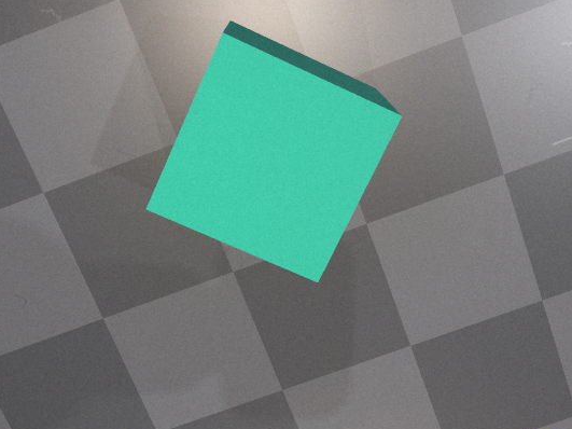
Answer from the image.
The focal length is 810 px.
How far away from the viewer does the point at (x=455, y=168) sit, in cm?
17.8 cm from the camera.
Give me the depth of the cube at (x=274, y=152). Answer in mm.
Roughly 141 mm from the viewpoint.
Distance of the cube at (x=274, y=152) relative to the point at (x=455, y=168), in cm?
I get 5.4 cm.
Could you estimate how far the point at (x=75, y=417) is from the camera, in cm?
Maybe 19.3 cm.
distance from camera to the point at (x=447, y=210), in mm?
The camera is 181 mm from the point at (x=447, y=210).
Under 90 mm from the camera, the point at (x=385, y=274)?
Nope.
